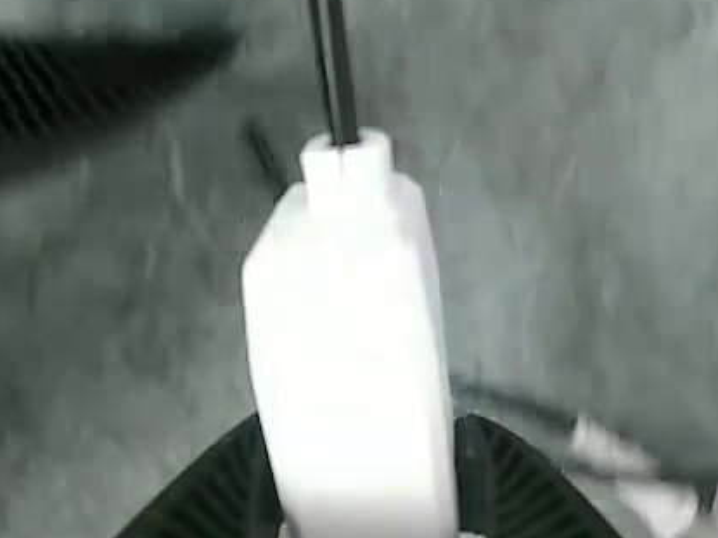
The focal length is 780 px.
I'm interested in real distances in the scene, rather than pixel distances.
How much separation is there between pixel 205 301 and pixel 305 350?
0.132 metres

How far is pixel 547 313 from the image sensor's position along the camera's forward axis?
0.218m

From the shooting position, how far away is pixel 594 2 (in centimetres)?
20.0

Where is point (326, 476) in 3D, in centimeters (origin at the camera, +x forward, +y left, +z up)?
(10.1, 0.4, -2.7)

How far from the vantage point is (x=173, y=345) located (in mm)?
223

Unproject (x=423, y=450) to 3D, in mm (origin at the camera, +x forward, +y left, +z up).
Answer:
(98, -8, -23)

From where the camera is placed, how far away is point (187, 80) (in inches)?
6.04

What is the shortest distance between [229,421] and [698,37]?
166 mm

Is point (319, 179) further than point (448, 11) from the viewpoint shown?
No

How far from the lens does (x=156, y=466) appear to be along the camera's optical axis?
230mm

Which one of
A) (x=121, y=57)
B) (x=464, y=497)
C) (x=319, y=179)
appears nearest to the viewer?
(x=319, y=179)

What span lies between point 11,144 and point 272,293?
0.063 meters

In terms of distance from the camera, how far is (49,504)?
0.234m

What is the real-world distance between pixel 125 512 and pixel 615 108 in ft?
0.593

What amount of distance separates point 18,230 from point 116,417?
5.7cm

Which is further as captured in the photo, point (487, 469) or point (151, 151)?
point (151, 151)

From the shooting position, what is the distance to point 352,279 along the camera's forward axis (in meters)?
0.089

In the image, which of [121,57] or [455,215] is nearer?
[121,57]

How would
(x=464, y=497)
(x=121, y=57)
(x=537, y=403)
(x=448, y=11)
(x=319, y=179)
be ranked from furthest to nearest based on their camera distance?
(x=537, y=403)
(x=448, y=11)
(x=121, y=57)
(x=464, y=497)
(x=319, y=179)

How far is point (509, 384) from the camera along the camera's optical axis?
0.223m

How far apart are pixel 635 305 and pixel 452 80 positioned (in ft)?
0.267

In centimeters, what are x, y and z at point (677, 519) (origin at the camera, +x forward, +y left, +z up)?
(20.8, -8.8, -7.0)

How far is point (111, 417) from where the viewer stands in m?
0.228
